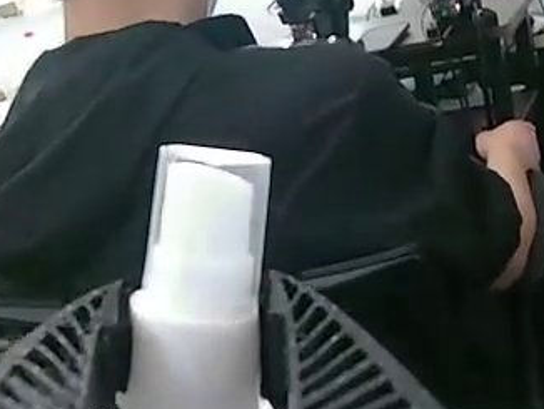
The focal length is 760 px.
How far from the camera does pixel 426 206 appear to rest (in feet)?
2.02

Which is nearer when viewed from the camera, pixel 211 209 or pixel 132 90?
pixel 211 209

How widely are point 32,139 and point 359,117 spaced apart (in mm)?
298

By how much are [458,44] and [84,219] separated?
66.6 cm

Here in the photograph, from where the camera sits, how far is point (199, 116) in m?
0.61

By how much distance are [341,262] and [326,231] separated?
0.03 m

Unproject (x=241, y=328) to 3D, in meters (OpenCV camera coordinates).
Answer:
(-0.005, 0.021, 0.130)

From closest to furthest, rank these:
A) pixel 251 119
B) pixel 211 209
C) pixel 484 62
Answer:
pixel 211 209
pixel 251 119
pixel 484 62

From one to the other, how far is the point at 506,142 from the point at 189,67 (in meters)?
0.51

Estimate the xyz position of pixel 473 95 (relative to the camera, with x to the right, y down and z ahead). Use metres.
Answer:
(0.293, -0.159, 1.114)

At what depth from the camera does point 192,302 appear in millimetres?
126

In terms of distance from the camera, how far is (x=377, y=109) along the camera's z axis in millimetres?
618

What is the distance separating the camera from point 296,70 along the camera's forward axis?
0.62 meters

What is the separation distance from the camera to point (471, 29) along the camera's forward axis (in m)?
1.07

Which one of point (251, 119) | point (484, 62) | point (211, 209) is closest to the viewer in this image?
point (211, 209)

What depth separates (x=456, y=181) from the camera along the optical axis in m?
0.64

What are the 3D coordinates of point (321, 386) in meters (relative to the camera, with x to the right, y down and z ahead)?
(0.007, 0.025, 0.105)

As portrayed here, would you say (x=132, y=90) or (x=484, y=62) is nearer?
(x=132, y=90)

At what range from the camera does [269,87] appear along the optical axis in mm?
616

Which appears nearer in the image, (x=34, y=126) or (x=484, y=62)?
(x=34, y=126)

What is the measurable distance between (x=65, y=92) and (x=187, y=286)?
0.57 meters

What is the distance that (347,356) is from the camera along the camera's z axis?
0.361 feet
